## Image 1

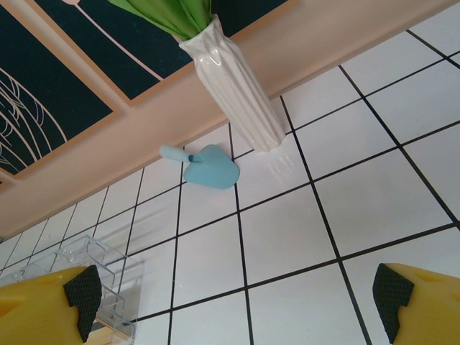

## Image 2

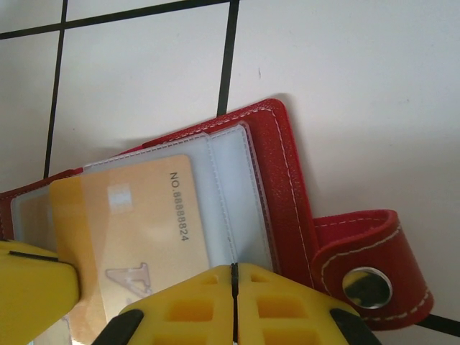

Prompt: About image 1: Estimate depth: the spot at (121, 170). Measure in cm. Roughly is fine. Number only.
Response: 62

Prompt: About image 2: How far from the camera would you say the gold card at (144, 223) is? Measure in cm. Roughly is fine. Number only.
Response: 10

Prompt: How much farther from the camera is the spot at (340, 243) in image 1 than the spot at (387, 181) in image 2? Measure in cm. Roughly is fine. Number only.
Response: 19

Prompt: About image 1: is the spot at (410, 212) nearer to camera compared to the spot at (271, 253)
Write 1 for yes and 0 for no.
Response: 1

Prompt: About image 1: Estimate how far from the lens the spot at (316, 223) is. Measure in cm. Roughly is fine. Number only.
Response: 30

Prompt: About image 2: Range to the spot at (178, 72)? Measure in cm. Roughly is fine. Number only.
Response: 12

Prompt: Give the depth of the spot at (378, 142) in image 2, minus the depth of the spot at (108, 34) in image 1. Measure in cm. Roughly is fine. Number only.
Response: -35

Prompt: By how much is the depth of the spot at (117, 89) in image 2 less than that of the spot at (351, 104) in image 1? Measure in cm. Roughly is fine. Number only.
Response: 25

